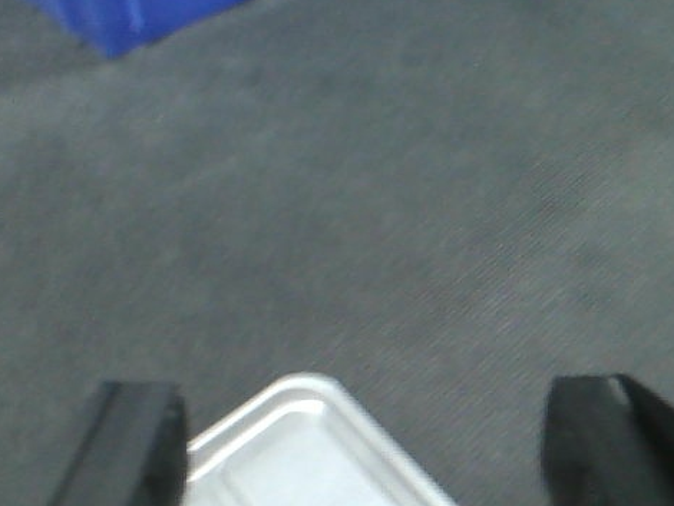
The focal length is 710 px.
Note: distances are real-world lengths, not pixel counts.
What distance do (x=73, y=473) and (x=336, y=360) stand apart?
187 millimetres

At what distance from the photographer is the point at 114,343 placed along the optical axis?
0.28 m

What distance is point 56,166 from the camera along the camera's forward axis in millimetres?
358

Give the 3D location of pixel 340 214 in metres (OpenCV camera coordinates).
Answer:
(0.002, -0.018, 0.326)

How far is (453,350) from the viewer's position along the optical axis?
10.75 inches

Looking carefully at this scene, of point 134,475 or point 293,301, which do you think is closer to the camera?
point 134,475

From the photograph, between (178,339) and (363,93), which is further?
(363,93)

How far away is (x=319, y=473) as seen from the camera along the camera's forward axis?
239 mm

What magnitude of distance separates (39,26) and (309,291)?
0.934 feet

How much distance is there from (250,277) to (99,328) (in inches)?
2.46

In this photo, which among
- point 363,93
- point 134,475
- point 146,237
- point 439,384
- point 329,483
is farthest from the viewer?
point 363,93

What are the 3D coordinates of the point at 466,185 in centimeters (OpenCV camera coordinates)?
(6.2, -3.2, 33.7)

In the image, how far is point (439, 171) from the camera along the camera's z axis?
345 mm

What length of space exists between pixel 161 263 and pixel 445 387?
0.13 meters

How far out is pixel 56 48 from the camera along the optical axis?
0.43 m

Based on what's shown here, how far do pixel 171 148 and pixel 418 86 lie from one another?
0.14m

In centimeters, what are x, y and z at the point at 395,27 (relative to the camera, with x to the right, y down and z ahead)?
(3.6, -14.1, 44.0)

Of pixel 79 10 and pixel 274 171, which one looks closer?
pixel 274 171

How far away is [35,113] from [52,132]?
0.02 metres

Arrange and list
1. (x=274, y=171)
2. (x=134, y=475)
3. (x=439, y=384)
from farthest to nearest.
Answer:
(x=274, y=171)
(x=439, y=384)
(x=134, y=475)

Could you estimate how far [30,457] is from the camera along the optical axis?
250mm

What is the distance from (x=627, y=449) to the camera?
0.289 feet

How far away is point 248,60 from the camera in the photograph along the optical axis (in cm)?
41.7
